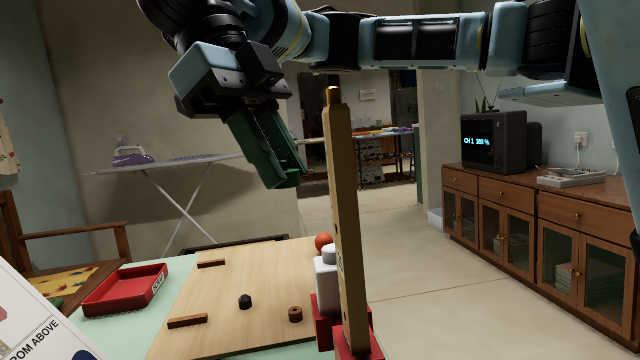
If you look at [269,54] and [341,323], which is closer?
[341,323]

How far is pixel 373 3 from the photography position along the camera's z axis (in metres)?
5.24

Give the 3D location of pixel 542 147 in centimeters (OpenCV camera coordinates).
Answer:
(149.5, -21.8, 227.3)

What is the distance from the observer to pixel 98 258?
113.39 inches

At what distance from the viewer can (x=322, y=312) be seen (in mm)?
231

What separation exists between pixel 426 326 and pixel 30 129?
2795mm

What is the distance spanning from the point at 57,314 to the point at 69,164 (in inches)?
113.55

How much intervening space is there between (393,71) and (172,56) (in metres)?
6.44

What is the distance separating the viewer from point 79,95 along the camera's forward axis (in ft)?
8.74

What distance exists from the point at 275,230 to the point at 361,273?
2.97 meters

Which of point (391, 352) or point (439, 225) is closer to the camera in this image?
point (391, 352)

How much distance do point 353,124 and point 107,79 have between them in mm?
4997

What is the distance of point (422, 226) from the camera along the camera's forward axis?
123.67 inches

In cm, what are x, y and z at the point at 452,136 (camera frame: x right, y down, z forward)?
(124.9, -41.0, 318.8)

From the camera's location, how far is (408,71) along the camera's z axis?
7.59m

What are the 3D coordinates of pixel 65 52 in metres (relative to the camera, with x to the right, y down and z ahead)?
(-1.958, -0.981, 2.603)

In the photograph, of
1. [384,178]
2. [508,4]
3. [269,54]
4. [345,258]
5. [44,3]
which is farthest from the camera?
[384,178]

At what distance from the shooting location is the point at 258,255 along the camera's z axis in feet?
2.62

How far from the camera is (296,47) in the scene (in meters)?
0.47

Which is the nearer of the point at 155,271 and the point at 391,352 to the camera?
the point at 155,271

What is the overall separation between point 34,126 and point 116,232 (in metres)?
1.07

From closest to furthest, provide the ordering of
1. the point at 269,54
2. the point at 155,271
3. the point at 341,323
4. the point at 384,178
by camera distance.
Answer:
1. the point at 341,323
2. the point at 269,54
3. the point at 155,271
4. the point at 384,178

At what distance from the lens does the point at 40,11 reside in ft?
8.32
